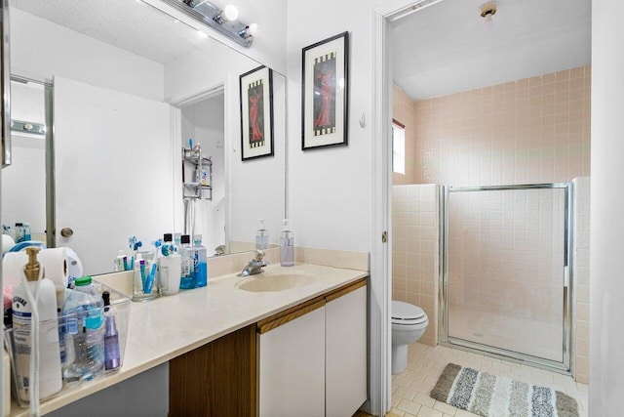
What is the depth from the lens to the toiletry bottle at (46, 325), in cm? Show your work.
Edges: (29, 247), (40, 400)
Actual span across the line of sight: about 28.0 cm
Span in pixels = sqrt((40 - 29)^2 + (400 - 247)^2) = 153 px
Focal length: about 300 px
Depth = focal length * actual span / span in pixels = 300 * 28.0 / 153 = 54.9 cm
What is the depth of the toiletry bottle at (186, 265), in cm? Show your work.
Edges: (186, 234), (187, 289)
Actual span across the line of sight: about 23.5 cm
Span in pixels = sqrt((187 - 186)^2 + (289 - 234)^2) = 55 px
Depth = focal length * actual span / span in pixels = 300 * 23.5 / 55 = 128.2 cm
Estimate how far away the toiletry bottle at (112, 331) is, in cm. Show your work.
Edges: (109, 292), (112, 371)
Actual span across the line of sight: about 17.0 cm
Span in pixels = sqrt((112 - 109)^2 + (371 - 292)^2) = 79 px
Depth = focal length * actual span / span in pixels = 300 * 17.0 / 79 = 64.6 cm
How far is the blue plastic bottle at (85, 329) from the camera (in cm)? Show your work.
Edges: (83, 276), (83, 380)
Actual span across the line of sight: about 21.4 cm
Span in pixels = 380 - 276 = 104 px
Depth = focal length * actual span / span in pixels = 300 * 21.4 / 104 = 61.7 cm
